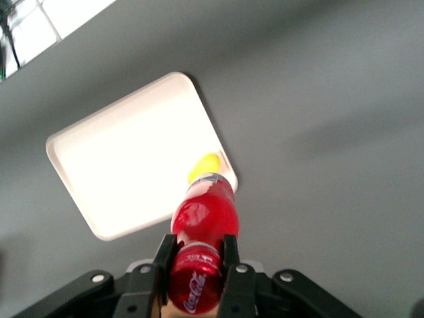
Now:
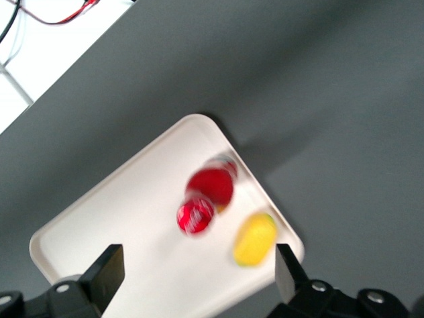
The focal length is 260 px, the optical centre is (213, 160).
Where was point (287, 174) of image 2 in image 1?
[238, 130]
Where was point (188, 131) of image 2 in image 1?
[172, 84]
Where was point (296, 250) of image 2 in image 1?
[232, 183]
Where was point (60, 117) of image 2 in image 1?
[79, 54]
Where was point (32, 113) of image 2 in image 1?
[57, 49]
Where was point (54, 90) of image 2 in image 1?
[76, 32]
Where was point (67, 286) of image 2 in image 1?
on the gripper
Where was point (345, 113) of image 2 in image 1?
[288, 94]
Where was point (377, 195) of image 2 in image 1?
[298, 158]
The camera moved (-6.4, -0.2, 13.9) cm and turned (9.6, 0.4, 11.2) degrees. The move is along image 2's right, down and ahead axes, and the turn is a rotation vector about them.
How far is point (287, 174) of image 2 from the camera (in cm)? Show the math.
In image 1: (238, 130)
Lens distortion: small
Corrected for the turn = (238, 130) rotated by (-9.6, -0.4, -11.2) degrees = (234, 169)
Parallax in x = 234 - 287 = -53 px
Pixels from centre = 234 - 213 = 21 px
Depth = (focal length × move right - pixels from centre × move ahead) / parallax = (260 × (-6.4) - 21 × 13.9) / (-53) = (-1664 - 291.9) / (-53) = -1955.9 / (-53) = 36.9 cm
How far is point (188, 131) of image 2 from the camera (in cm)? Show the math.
In image 1: (172, 84)
Lens distortion: small
Corrected for the turn = (172, 84) rotated by (-9.6, -0.4, -11.2) degrees = (162, 138)
Parallax in x = 162 - 188 = -26 px
Pixels from centre = 162 - 213 = -51 px
Depth = (focal length × move right - pixels from centre × move ahead) / parallax = (260 × (-6.4) - (-51) × 13.9) / (-26) = (-1664 - (-708.9)) / (-26) = -955.1 / (-26) = 36.7 cm
